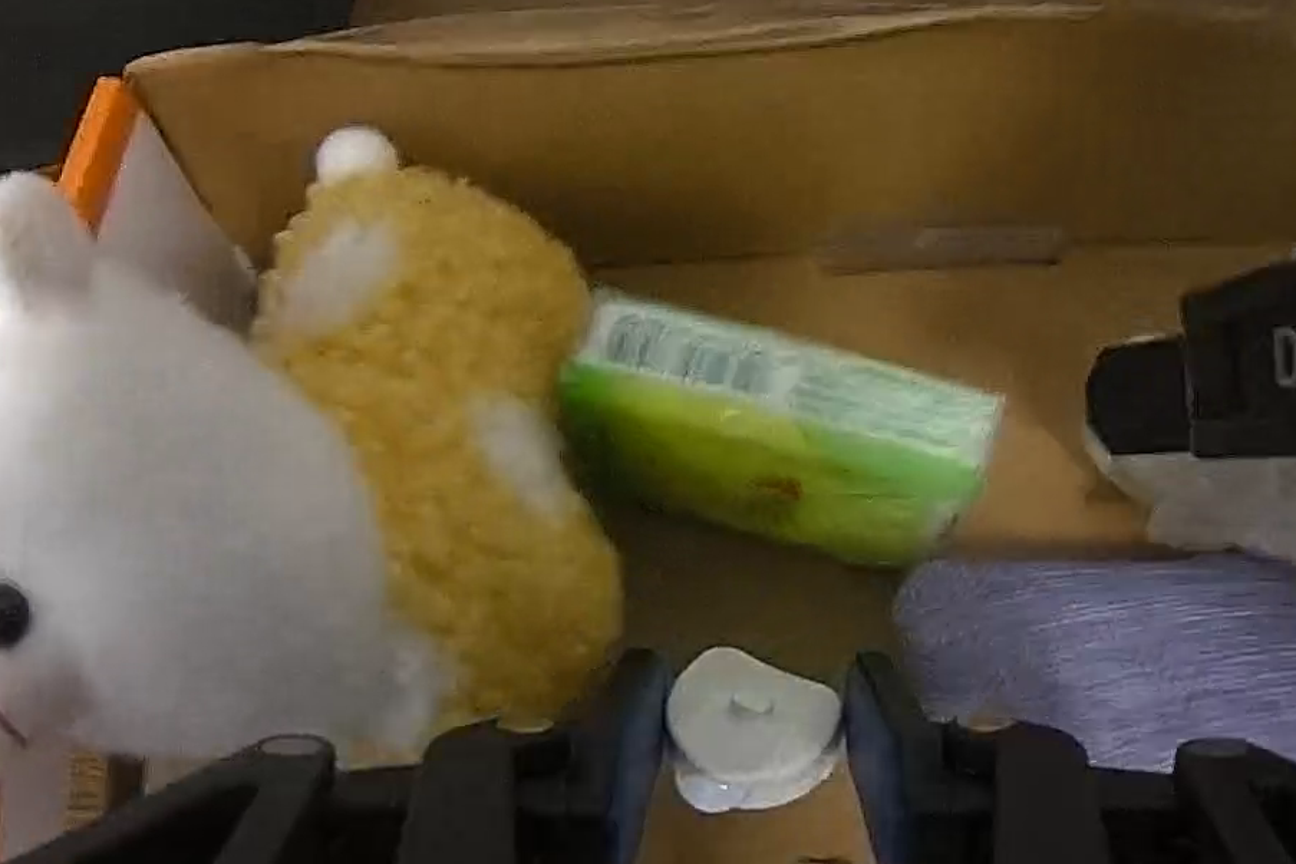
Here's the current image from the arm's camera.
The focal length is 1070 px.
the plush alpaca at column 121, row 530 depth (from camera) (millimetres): 96
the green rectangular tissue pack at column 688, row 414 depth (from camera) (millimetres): 156
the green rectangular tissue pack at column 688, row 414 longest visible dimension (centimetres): 6.4
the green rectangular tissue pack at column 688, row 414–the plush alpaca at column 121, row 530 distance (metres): 0.083
